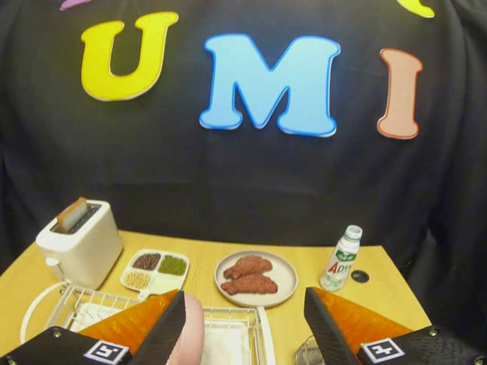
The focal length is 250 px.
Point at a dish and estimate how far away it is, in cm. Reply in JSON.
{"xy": [282, 274], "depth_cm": 57.8}
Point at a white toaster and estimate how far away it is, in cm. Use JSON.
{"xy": [82, 250], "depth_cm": 41.4}
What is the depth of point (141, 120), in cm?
57.5
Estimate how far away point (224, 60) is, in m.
0.51
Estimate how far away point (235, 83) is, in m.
0.54
